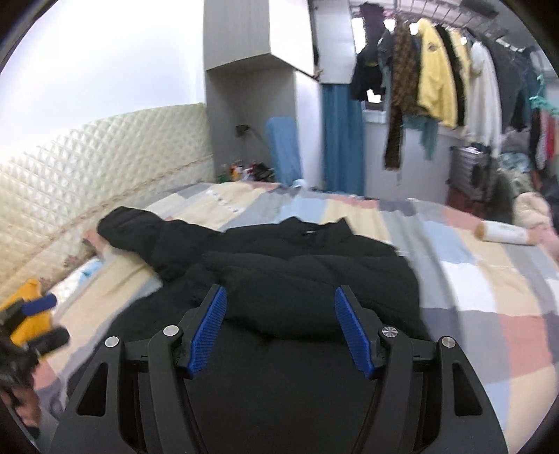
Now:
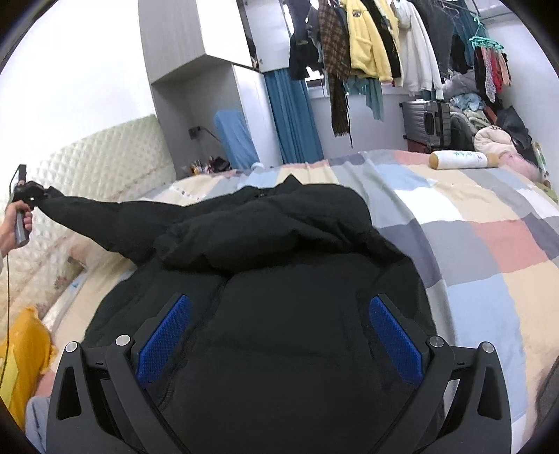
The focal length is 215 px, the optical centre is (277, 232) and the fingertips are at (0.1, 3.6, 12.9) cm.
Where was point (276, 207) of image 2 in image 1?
[335, 279]
